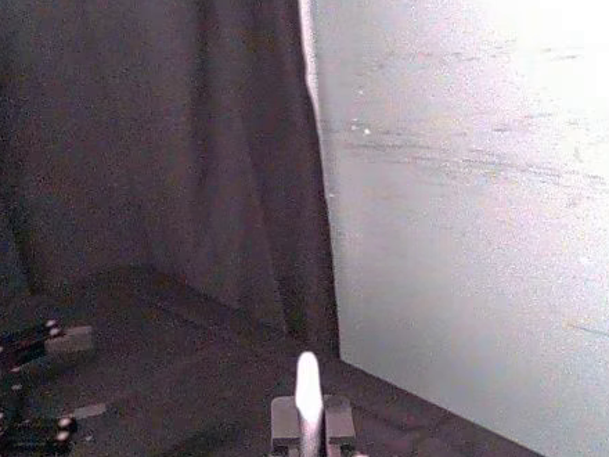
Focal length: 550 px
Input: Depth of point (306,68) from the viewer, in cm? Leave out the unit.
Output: 86.9
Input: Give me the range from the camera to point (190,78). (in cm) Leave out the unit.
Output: 82.1
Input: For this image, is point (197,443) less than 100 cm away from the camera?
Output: yes
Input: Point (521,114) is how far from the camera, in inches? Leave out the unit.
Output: 26.3
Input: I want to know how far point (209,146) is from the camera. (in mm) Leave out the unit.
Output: 876
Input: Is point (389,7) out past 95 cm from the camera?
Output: no
